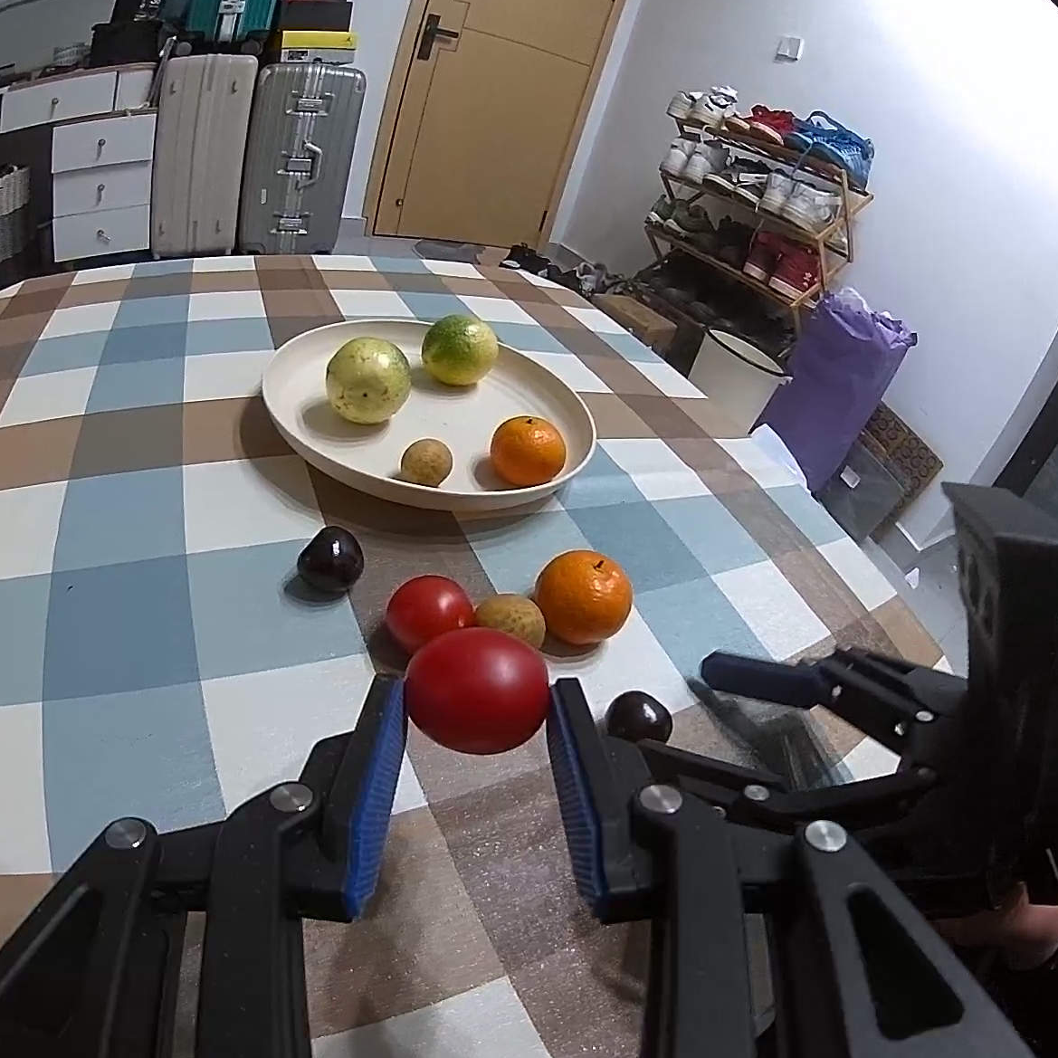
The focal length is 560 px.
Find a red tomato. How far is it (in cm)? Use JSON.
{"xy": [479, 693], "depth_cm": 11.2}
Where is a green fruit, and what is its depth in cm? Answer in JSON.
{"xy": [458, 350], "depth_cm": 33.9}
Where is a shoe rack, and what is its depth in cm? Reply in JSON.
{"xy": [745, 146], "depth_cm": 126.8}
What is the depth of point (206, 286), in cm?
43.0
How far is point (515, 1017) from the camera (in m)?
0.124
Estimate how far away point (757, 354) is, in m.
1.335
